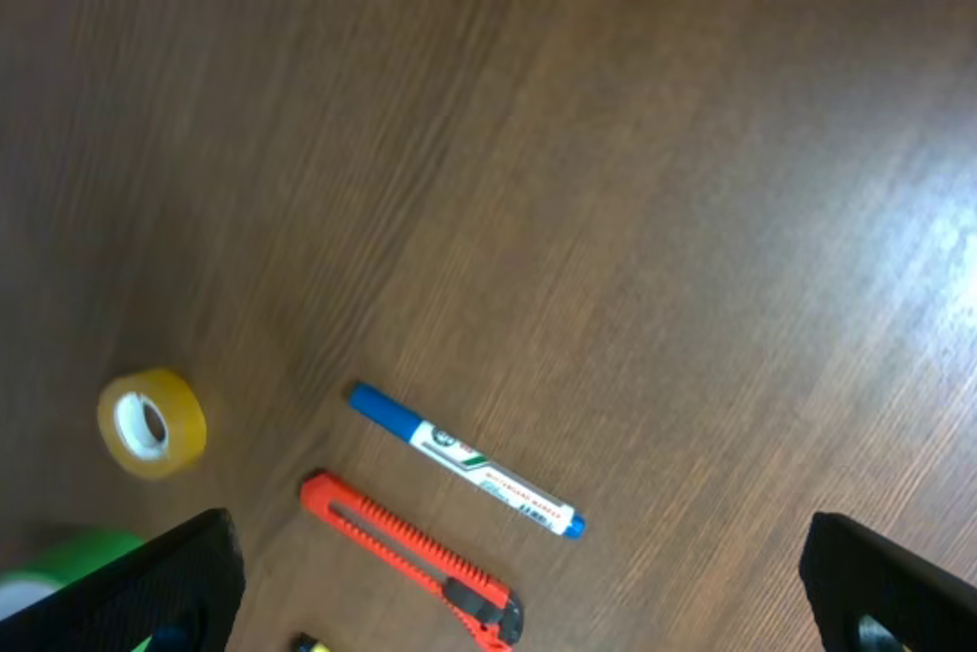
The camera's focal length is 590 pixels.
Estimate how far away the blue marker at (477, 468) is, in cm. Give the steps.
Actual span ≈ 13.9 cm
Edges: (354, 394), (581, 531)
Apparent span = sqrt((581 - 354)^2 + (531 - 394)^2) = 265 px
Distance = focal length * actual span / apparent span = 590 * 13.9 / 265 = 30.9 cm
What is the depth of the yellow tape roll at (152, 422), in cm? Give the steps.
Actual span ≈ 5.6 cm
Edges: (129, 377), (175, 469)
Apparent span = sqrt((175 - 129)^2 + (469 - 377)^2) = 103 px
Distance = focal length * actual span / apparent span = 590 * 5.6 / 103 = 32.1 cm
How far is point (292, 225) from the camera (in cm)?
30.7
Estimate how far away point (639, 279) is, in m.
0.29
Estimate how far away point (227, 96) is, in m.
0.30
